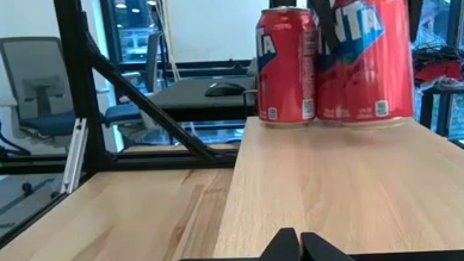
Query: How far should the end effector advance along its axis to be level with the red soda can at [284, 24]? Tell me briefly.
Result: 0.298m more.
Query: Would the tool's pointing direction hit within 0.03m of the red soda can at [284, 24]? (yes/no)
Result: no
